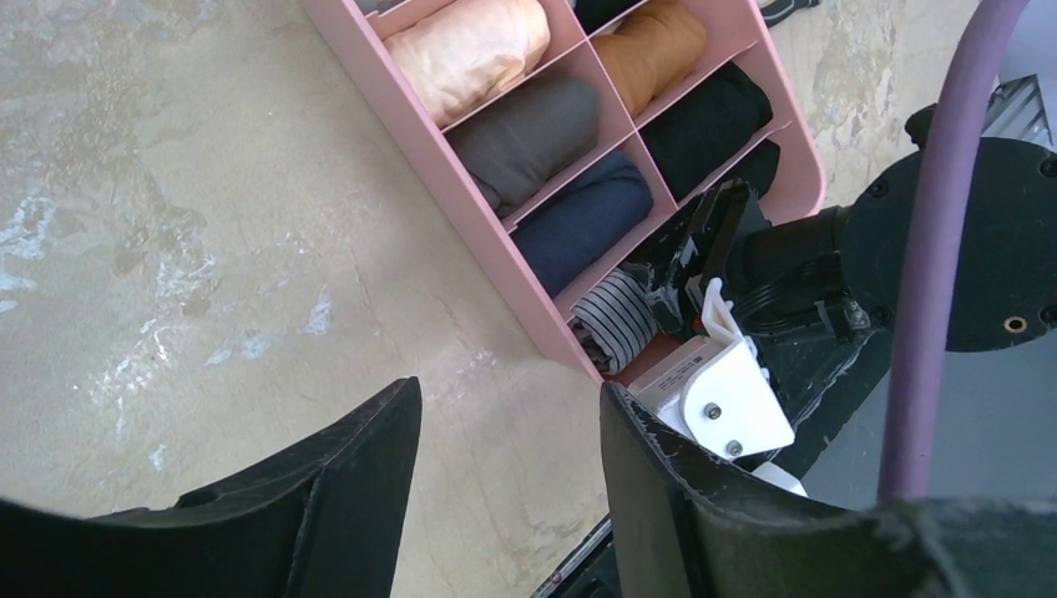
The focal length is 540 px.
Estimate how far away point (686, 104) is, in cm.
34.7
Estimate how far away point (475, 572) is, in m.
0.366
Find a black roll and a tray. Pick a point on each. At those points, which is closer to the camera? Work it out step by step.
Black roll: at (711, 125), depth ≈ 35.1 cm
Tray: at (436, 163), depth ≈ 28.1 cm
Comparison: 28.1 < 35.1
Answer: tray
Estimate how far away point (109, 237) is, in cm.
26.6
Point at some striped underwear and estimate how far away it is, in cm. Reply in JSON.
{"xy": [617, 318], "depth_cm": 30.2}
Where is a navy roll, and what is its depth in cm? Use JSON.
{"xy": [581, 224], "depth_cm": 32.6}
